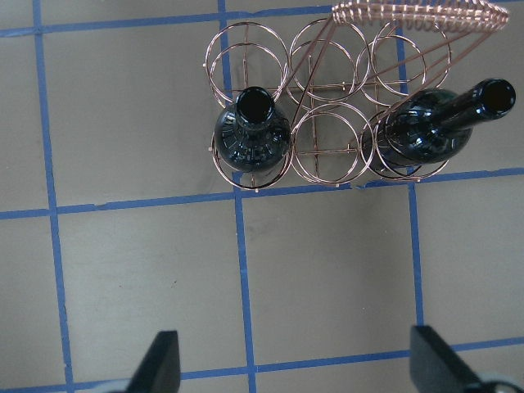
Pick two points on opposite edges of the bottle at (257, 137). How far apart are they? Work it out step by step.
Physical size ≈ 6.7 cm
Edges: (226, 107), (279, 159)
Size in the image = √((279 − 226)² + (159 − 107)²) = 74 px
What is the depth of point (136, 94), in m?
0.500
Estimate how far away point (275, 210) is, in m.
0.511
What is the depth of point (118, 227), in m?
0.503
